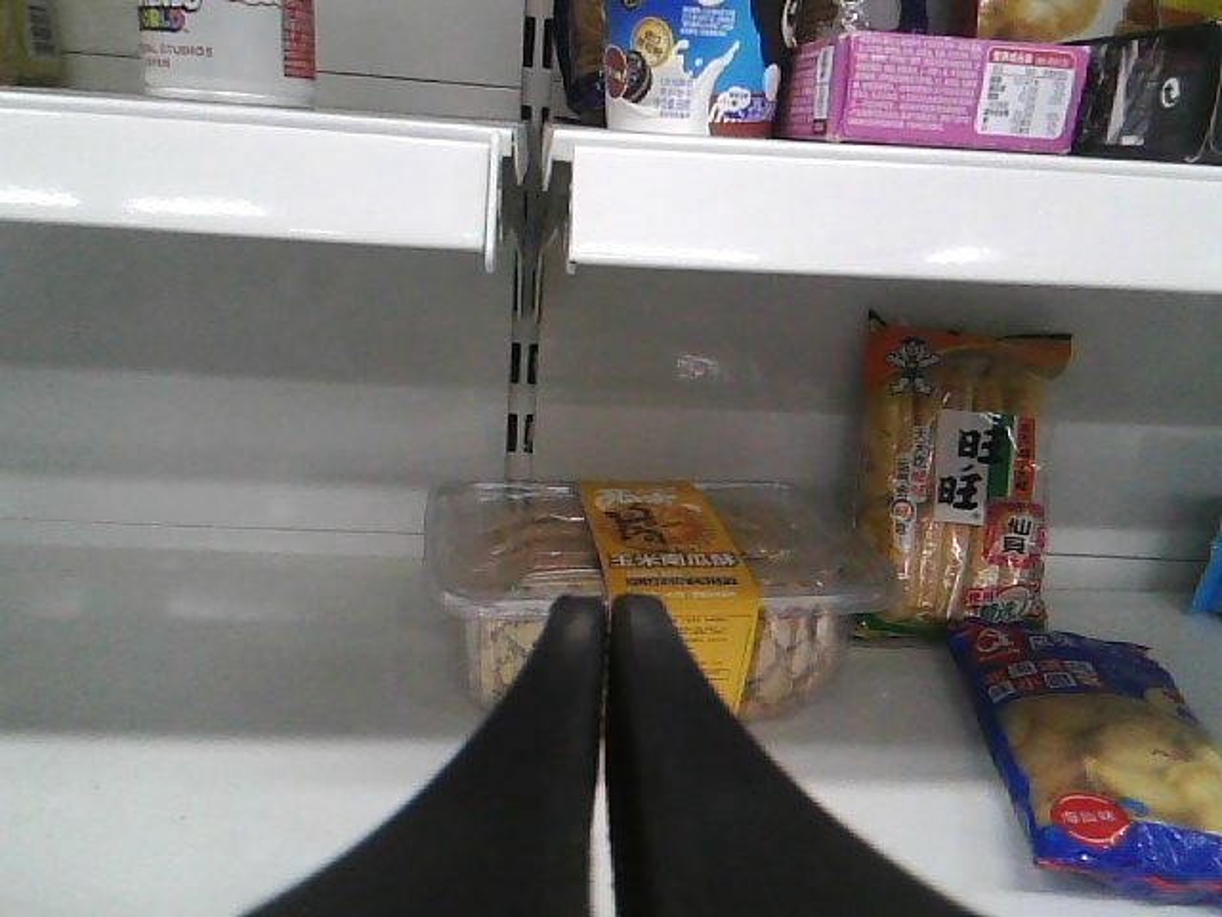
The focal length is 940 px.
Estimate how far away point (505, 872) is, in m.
0.06
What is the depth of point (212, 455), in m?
0.64
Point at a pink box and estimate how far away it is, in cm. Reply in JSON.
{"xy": [867, 86], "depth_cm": 31.4}
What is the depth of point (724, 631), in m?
0.45
